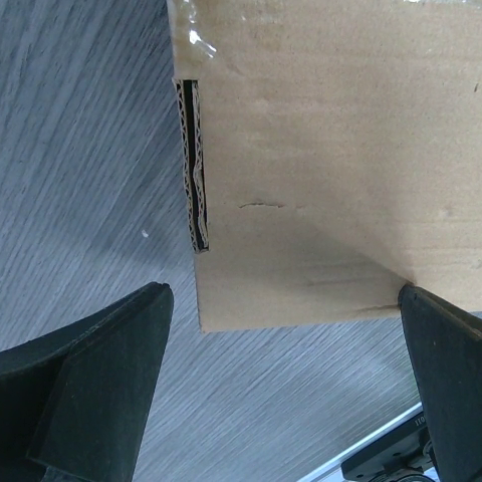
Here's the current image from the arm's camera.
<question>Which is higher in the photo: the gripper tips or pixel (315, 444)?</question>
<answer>the gripper tips</answer>
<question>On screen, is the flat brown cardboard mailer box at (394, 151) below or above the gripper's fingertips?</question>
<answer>above</answer>
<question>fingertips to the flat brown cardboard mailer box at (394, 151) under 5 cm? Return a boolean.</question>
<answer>false</answer>
